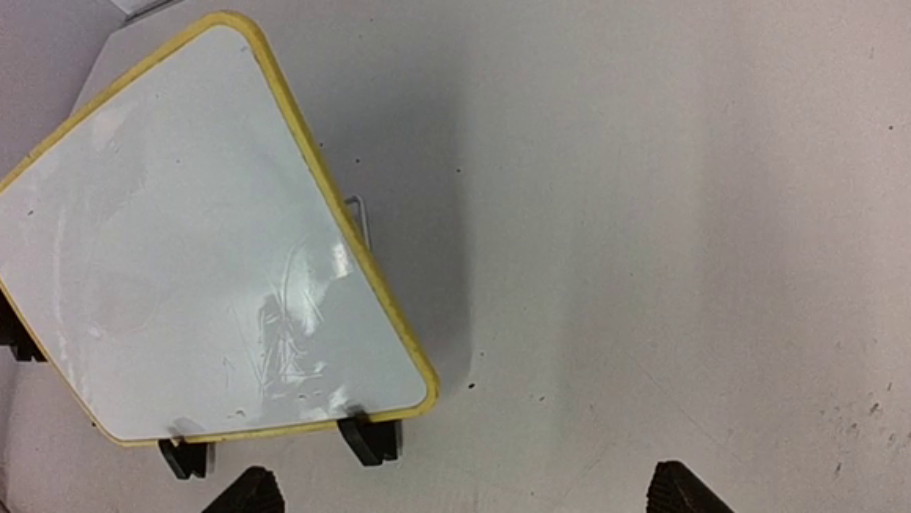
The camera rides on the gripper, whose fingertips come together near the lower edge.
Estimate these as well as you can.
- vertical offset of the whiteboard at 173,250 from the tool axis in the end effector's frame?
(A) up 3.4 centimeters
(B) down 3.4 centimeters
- (B) down 3.4 centimeters
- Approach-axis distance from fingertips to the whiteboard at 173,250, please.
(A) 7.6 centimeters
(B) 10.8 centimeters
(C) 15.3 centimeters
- (C) 15.3 centimeters
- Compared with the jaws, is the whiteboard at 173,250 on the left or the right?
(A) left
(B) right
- (A) left
